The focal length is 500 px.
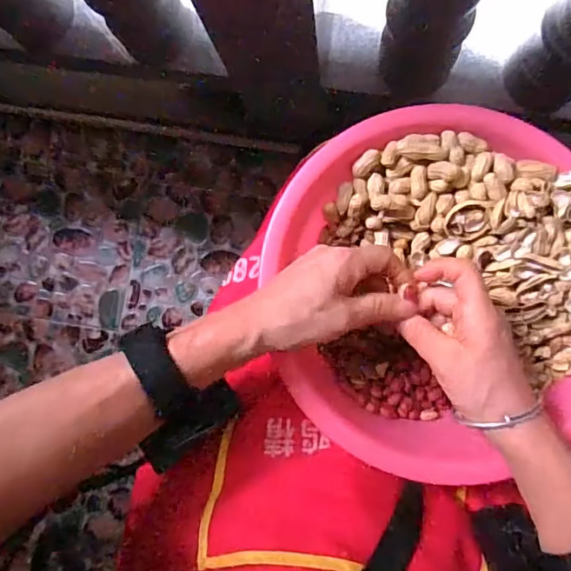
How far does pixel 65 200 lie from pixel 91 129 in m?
0.153

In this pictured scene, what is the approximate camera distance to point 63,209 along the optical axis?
101.6 cm

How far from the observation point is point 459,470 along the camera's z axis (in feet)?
1.149

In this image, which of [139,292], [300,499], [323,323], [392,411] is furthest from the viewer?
[139,292]

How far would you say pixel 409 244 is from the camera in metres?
0.415

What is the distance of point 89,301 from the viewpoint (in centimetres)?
99.9

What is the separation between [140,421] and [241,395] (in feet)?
0.334

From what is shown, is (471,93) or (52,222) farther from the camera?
(52,222)

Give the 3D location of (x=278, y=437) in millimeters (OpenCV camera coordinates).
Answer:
(-4, 110, 379)

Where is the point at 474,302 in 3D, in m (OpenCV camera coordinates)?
(0.123, 0.010, 0.322)

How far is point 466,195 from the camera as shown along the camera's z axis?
38.2 centimetres

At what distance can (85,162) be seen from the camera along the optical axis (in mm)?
1013

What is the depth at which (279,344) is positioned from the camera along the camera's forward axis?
307mm

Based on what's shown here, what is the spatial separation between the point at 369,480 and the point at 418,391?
3.35 inches

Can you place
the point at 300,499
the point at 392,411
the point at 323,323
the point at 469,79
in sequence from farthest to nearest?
the point at 469,79, the point at 392,411, the point at 300,499, the point at 323,323

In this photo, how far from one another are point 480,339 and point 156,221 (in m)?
0.785

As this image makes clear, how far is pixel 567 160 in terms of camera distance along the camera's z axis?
0.360 metres

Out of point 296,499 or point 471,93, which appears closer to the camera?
point 296,499

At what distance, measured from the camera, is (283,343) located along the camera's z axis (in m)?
0.308

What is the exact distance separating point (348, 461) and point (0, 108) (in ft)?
3.333

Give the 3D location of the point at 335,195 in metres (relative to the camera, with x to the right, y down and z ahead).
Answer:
(0.041, -0.073, 0.401)

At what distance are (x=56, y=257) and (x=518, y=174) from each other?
2.951ft

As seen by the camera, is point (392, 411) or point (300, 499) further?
point (392, 411)
